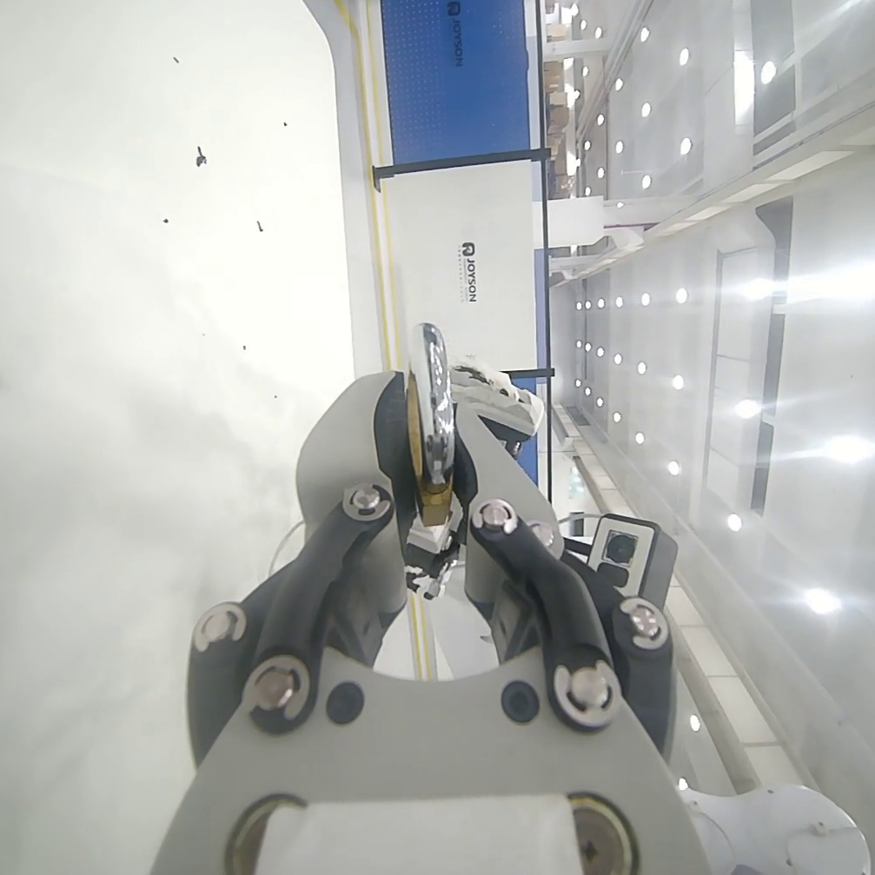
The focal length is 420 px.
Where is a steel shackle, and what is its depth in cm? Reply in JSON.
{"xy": [432, 366], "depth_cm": 10.7}
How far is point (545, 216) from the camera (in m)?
2.780
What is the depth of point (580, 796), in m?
0.049
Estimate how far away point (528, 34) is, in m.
2.422
